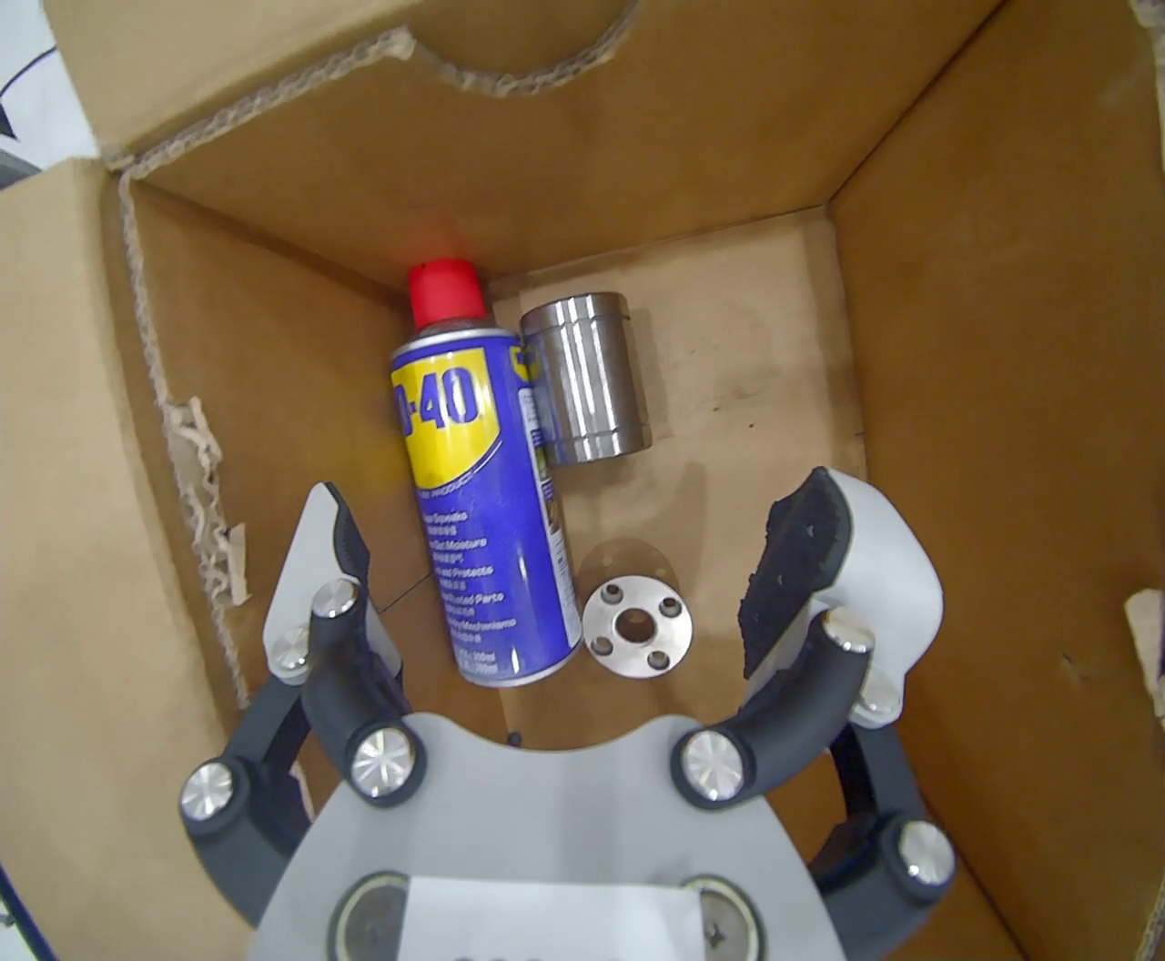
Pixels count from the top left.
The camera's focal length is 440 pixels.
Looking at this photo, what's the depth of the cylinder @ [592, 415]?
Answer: It's roughly 0.183 metres from the lens.
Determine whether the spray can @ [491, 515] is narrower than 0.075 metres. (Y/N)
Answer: Y
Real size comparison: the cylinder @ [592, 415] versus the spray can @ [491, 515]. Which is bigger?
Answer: Probably the spray can.
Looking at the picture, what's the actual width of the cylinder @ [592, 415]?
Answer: 0.044 metres
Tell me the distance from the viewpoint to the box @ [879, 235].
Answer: 0.163 metres, roughly.
